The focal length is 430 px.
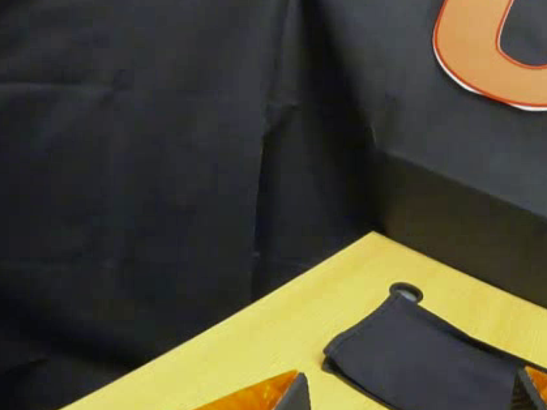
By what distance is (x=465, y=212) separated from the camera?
0.630 metres

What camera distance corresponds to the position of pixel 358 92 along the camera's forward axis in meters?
0.711

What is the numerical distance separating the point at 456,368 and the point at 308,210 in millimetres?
510

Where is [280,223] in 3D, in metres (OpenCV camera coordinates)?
(0.013, 0.046, 0.900)

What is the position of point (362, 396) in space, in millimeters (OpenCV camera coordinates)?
(82, 237, 406)

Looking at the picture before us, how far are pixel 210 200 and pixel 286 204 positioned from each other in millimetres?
164

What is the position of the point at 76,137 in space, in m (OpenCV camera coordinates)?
(-0.341, -0.122, 0.640)

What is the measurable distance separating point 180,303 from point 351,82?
23.70 inches

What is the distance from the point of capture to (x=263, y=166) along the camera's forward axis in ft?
2.830

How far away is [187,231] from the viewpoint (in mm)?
816

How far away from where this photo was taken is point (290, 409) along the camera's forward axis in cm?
12.1

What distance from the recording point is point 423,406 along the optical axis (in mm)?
378

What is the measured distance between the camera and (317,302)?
0.573 m

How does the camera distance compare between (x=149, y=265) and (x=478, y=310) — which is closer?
(x=478, y=310)

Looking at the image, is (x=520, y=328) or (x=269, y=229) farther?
(x=269, y=229)

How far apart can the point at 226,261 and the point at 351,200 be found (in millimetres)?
301

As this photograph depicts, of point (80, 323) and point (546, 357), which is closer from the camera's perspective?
point (546, 357)

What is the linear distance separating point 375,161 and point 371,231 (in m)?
0.168

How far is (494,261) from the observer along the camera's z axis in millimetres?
625

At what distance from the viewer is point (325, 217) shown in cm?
86.1

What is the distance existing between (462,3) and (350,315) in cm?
58.7
